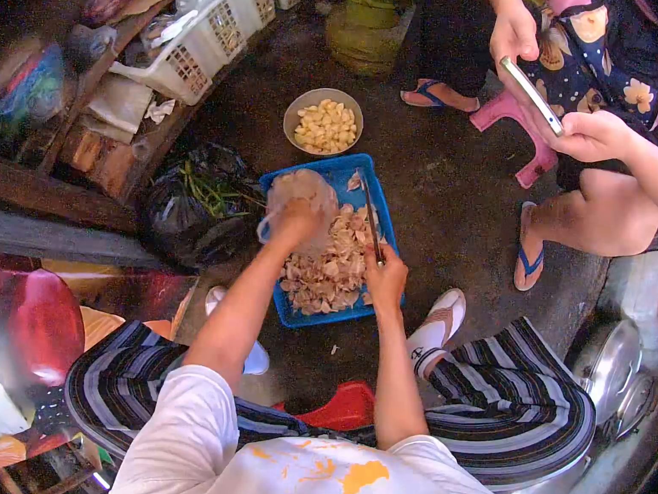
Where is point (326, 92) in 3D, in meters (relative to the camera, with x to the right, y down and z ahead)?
(-0.006, -0.394, 0.587)

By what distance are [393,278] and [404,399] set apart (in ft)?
0.63

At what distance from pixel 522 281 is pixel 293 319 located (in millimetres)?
622

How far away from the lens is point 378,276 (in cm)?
42.3

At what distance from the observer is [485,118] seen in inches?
24.06

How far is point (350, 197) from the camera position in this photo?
24.68 inches

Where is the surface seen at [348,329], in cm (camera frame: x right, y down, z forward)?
(4.8, 20.0, 61.2)

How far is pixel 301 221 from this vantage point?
1.383 feet

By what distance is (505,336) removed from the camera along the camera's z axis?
0.34 meters

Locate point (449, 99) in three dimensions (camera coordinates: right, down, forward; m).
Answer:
(0.356, -0.430, 0.620)

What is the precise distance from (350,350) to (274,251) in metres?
0.36

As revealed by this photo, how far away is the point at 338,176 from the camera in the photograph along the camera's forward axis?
616 millimetres

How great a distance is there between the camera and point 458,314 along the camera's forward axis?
22.43 inches

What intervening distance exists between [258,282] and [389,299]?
0.667ft

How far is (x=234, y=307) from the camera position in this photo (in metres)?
0.31

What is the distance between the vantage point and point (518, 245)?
590mm
